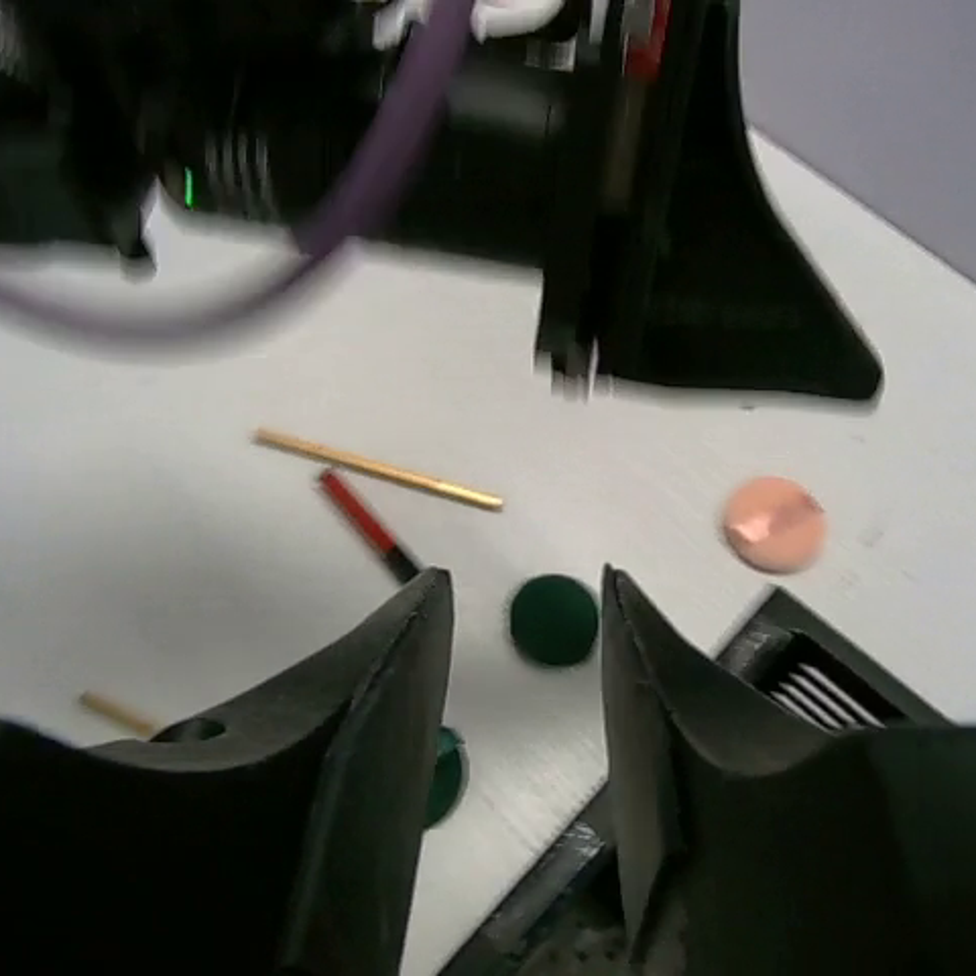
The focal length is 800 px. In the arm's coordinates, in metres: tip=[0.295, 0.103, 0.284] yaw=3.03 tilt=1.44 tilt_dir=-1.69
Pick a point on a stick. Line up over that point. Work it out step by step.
Stick: at (271, 438)
Going straight down, the gripper lands at: (491, 827)
Offset right in the image ≈ -0.142 m
Offset up in the image ≈ 0.211 m
Image right, in the arm's axes = (cos(yaw), sin(yaw)) = (cos(3.03), sin(3.03)) = (-0.994, 0.111)
Image up, in the arm's axes = (-sin(yaw), cos(yaw)) = (-0.111, -0.994)
Move = offset right × image right + offset up × image up = -0.142 × (-0.994, 0.111) + 0.211 × (-0.111, -0.994) = (0.118, -0.225) m
Goal = tip + move = (0.295, 0.103) + (0.118, -0.225) = (0.413, -0.122) m
Distance to move = √(0.118² + (-0.225)²) = 0.254 m
Lined up to begin with (within 0.02 m)? 0.254 ≥ 0.02, so no
